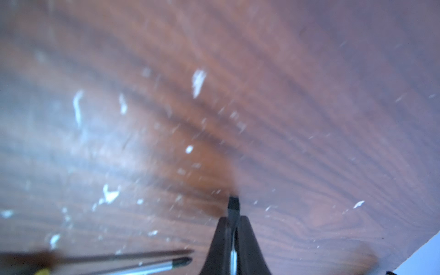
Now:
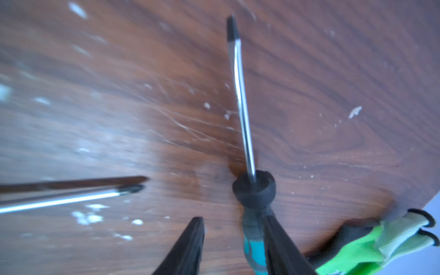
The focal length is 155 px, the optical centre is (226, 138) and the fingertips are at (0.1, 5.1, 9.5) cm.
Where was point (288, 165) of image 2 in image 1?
[302, 239]
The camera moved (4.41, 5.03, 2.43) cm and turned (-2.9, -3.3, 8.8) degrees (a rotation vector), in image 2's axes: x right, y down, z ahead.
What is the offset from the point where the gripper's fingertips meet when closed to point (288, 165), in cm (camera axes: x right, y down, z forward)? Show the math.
In image 1: (302, 239)
Lens distortion: small, but non-square pixels can throw off triangulation
Depth by eye ≈ 12.2 cm
Right of the camera = (x − centre x) × depth ÷ focal length = (288 − 226) × 12.2 ÷ 155 = 4.9 cm
Down from the camera = (y − centre y) × depth ÷ focal length = (165 − 138) × 12.2 ÷ 155 = 2.1 cm
Offset = (right, down, depth) − fingertips = (4.9, 2.1, 12.2) − (0.1, 5.1, 9.5) = (4.8, -3.0, 2.7) cm
Is that point where the fingertips would close? no
